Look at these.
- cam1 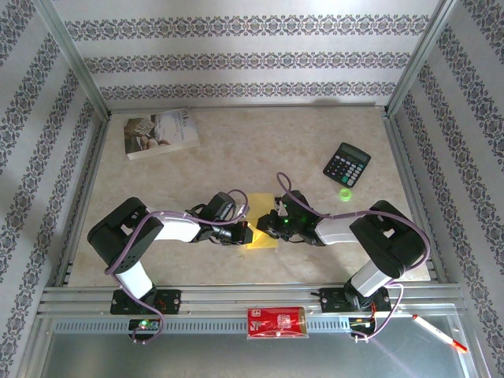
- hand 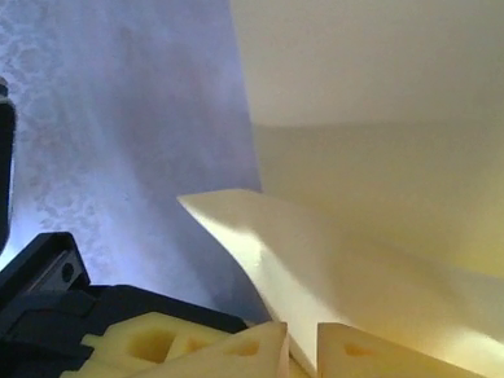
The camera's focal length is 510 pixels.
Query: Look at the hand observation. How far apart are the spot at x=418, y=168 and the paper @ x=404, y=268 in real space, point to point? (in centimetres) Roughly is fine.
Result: 2 centimeters
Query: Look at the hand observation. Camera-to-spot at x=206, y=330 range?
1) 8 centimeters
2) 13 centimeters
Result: 2
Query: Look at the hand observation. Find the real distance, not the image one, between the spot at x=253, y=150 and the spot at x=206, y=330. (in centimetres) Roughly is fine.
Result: 5 centimeters
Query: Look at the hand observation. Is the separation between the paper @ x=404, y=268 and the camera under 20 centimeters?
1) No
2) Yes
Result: 2
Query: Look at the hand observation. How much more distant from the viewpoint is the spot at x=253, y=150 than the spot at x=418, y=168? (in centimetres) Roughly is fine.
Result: 4 centimeters
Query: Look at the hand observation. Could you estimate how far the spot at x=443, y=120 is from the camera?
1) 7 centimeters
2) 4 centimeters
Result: 1
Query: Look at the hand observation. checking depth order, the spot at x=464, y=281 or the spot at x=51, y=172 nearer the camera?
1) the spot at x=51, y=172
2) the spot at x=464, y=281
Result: 2
